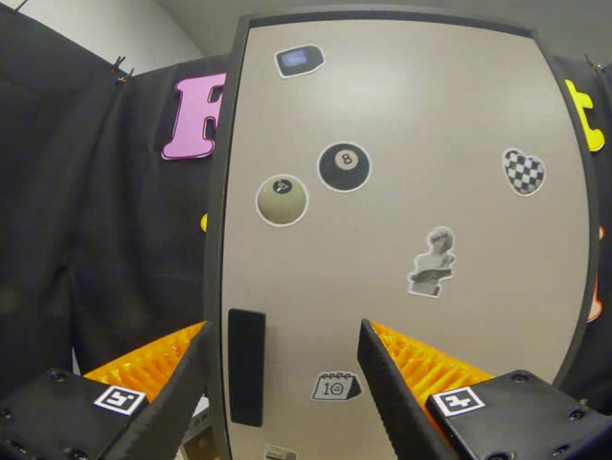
Give your best guess for how wide the black billiard-ball sticker located at column 344, row 164 is. Around 4.5 centimetres.
Quick one: depth of the black billiard-ball sticker located at column 344, row 164? Around 25.4 centimetres.
